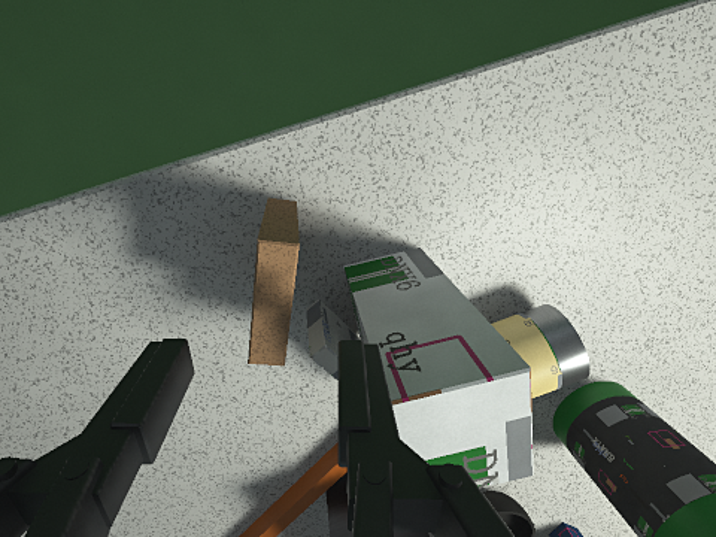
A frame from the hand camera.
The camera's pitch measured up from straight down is 24°.
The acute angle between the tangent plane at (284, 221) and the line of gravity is 0°.
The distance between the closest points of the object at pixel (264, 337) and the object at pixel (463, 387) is 2.9cm.
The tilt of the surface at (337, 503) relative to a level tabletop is 90°.
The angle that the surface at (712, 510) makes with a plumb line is 0°.
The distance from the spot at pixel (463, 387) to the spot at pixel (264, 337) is 7.3cm.
